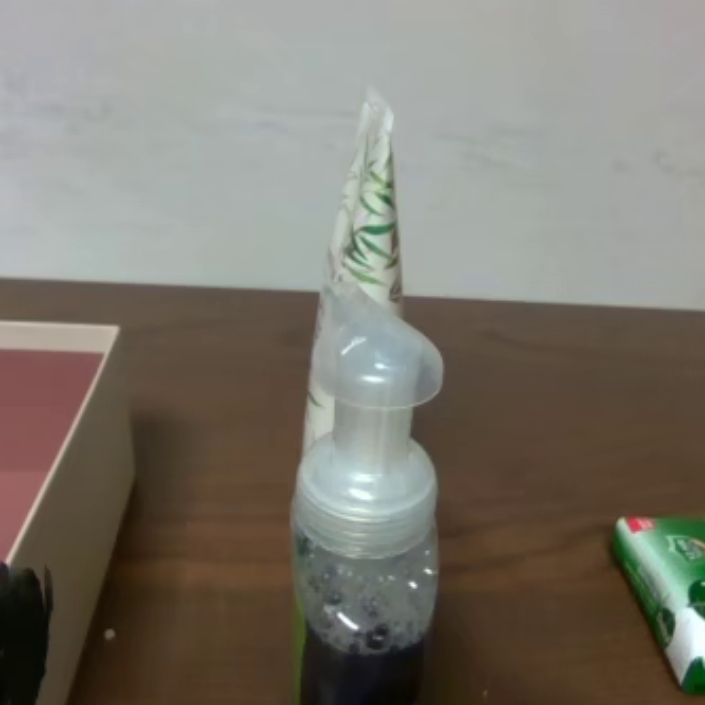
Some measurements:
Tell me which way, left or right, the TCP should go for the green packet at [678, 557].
right
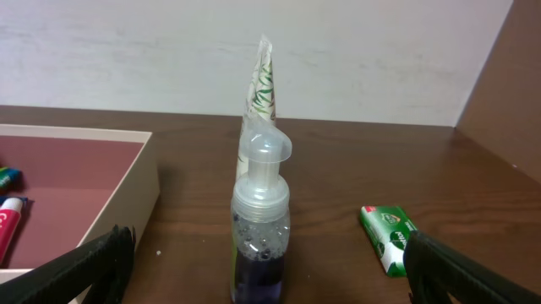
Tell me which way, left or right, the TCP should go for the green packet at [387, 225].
right
